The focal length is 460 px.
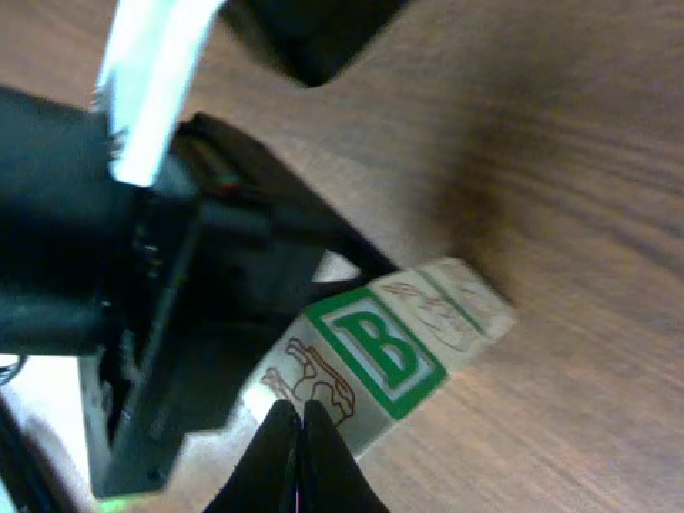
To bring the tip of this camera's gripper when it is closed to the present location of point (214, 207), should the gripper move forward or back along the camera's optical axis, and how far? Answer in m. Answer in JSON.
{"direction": "back", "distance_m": 0.025}

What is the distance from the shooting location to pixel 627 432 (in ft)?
0.49

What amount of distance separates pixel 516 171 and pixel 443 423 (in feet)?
0.32

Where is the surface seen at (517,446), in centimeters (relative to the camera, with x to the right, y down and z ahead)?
(6.0, 6.6, 16.6)

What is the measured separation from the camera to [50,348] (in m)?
0.09

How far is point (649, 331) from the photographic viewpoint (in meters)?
0.15

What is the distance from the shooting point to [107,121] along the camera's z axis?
92 millimetres

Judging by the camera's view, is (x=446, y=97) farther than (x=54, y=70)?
No

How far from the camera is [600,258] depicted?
0.506 feet

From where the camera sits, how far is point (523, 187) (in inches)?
6.55

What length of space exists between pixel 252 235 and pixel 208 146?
0.04 m

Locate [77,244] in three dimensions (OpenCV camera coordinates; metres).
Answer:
(-0.050, -0.002, 0.083)

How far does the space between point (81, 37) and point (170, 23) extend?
0.33 metres

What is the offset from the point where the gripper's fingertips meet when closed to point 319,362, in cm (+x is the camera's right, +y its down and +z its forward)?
(0.4, -1.0, 1.2)

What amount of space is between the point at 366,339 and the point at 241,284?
48 millimetres

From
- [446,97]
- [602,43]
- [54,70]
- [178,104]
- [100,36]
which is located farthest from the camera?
[54,70]

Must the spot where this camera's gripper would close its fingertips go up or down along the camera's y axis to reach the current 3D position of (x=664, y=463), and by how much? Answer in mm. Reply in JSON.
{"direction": "down", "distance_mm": 27}

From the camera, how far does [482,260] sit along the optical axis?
173 millimetres

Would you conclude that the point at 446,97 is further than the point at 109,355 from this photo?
Yes

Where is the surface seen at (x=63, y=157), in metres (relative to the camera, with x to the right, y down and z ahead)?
(-0.053, -0.019, 0.083)

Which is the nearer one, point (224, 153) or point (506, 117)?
point (224, 153)

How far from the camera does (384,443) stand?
0.19 m

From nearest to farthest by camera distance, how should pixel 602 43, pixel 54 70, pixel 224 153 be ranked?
pixel 224 153 → pixel 602 43 → pixel 54 70

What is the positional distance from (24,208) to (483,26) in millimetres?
164

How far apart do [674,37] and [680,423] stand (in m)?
0.11

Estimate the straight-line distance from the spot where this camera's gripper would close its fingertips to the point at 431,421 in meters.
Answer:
0.10

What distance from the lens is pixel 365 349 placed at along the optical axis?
112 millimetres
